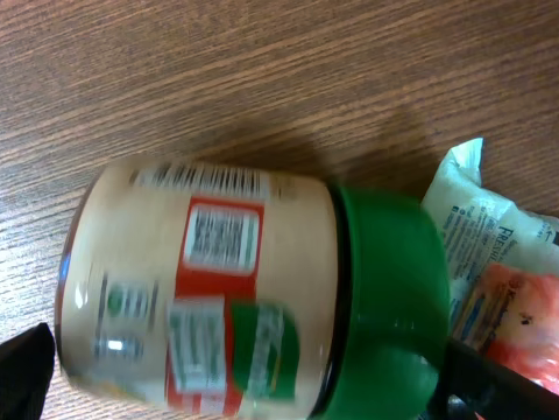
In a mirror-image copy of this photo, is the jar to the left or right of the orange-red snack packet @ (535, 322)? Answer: right
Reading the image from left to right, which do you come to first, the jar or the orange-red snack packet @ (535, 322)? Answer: the jar
